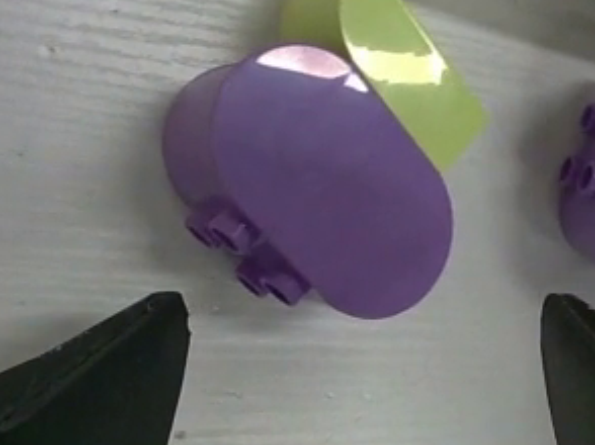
- Taking the top-left corner as the origin, which would have the minimum y pixel coordinate, the yellow-green block @ [349, 11] or the rounded purple lego @ [300, 176]?
- the yellow-green block
- Measuring in pixels up from the bottom edge of the photo, is the yellow-green block @ [349, 11] at a greater height than the rounded purple lego @ [300, 176]?
- yes
